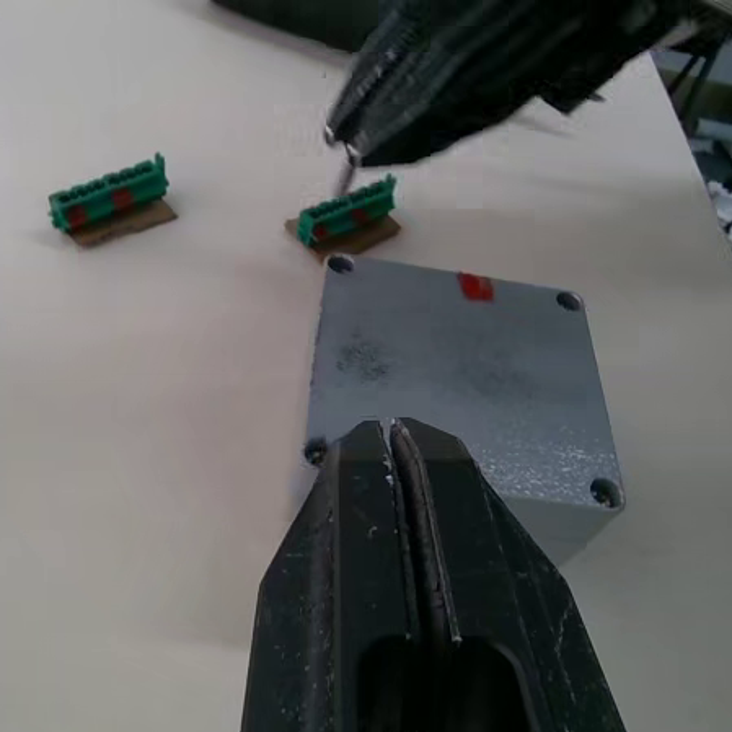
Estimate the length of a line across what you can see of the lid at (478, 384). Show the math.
Actual size ~ 7.3 cm
Opposite edges: (314, 358), (604, 404)
Apparent size = sqrt((604 - 314)**2 + (404 - 358)**2) = 294 px
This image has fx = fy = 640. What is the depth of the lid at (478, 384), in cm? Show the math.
Distance = focal length * actual size / apparent size = 640 * 7.3 / 294 = 15.9 cm
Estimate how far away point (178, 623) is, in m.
0.156
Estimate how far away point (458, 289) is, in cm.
16.7
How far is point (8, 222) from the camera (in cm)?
23.5
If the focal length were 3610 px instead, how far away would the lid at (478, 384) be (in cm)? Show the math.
Distance = focal length * actual size / apparent size = 3610 * 7.3 / 294 = 89.6 cm
